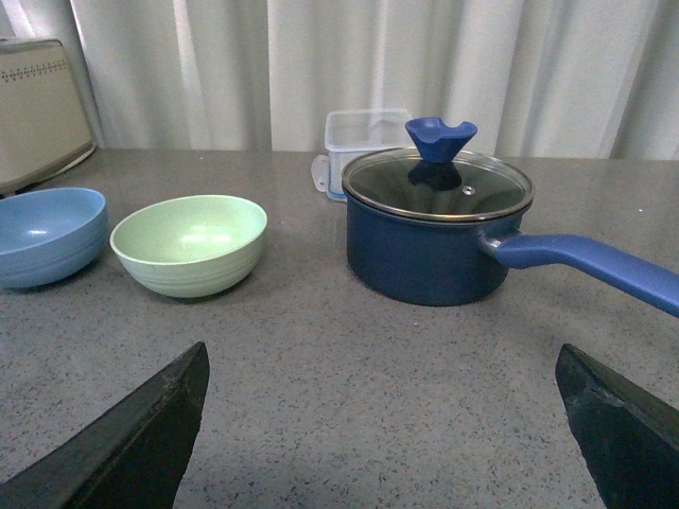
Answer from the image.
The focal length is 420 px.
Prompt: Am I, at my fingertips, closer than 0.5 meters to the long blue handle @ column 647, row 281?
Response: Yes.

Prompt: Is the green bowl @ column 189, row 246 still farther away than 0.4 meters along the line the tool tip is pointing?
Response: No.

Prompt: What about the blue bowl @ column 62, row 246, within 0.5 meters of the jaw tips?
Response: Yes.

Prompt: What side-to-side motion aligns the claw with the green bowl @ column 189, row 246?
Response: Probably 0.163 meters to the left.

